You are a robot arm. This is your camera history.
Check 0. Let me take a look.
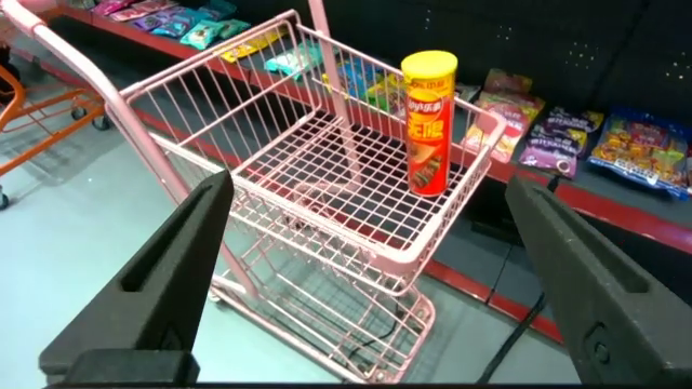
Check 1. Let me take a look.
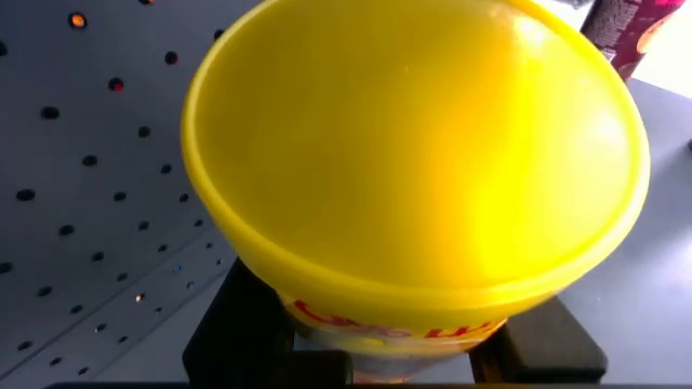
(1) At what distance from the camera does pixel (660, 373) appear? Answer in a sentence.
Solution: In this image, the depth of pixel (660, 373) is roughly 218 mm.
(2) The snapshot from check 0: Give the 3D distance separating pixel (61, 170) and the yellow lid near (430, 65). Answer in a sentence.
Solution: From pixel (61, 170) to the yellow lid near (430, 65) it is 1792 mm.
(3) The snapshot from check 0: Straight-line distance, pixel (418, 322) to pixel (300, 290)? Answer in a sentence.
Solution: A string stretched from pixel (418, 322) to pixel (300, 290) would measure 376 mm.
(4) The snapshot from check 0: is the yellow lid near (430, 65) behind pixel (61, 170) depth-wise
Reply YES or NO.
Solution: NO
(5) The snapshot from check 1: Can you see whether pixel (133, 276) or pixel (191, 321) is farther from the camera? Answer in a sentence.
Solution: Of pixel (133, 276) and pixel (191, 321), the one sitting further away is pixel (191, 321).
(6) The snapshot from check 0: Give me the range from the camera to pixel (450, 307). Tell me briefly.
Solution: The image puts pixel (450, 307) at a depth of 1084 mm.
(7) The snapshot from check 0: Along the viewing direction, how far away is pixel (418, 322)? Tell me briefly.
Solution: Pixel (418, 322) lies at roughly 992 mm from the camera.
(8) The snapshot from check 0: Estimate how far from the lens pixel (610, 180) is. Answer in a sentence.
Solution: From where the picture was taken, pixel (610, 180) is about 709 mm away.
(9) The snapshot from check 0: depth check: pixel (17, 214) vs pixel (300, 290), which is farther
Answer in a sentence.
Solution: Looking at pixel (17, 214) and pixel (300, 290), the one further back is pixel (17, 214).
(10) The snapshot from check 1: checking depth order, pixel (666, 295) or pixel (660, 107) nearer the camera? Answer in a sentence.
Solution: Between pixel (660, 107) and pixel (666, 295), the nearer to the camera turns out to be pixel (666, 295).
